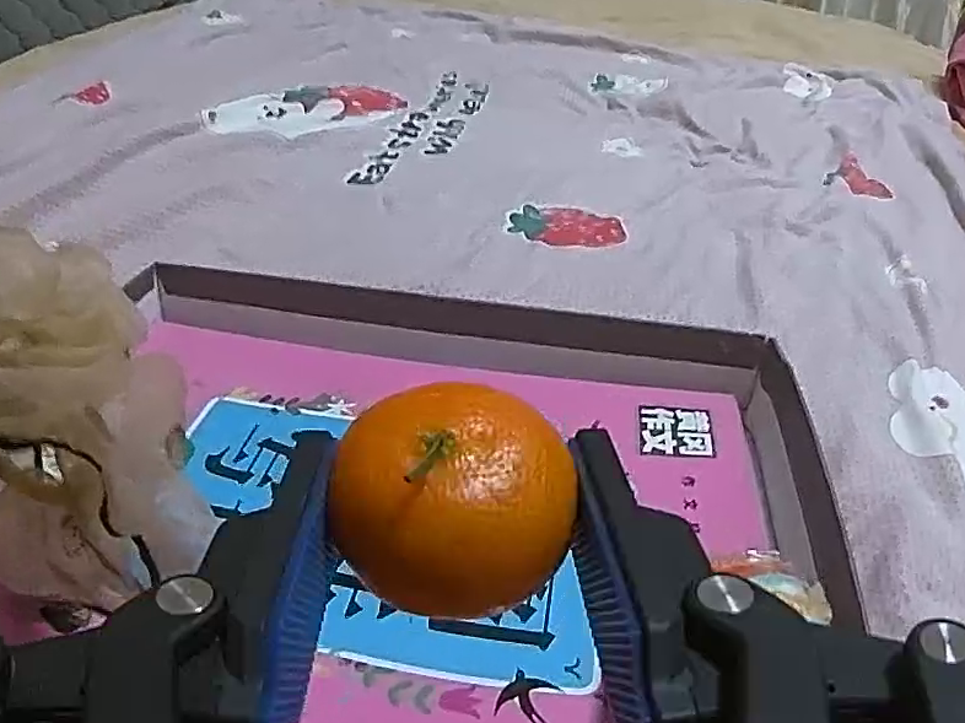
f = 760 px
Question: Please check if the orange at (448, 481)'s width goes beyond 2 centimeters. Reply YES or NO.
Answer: YES

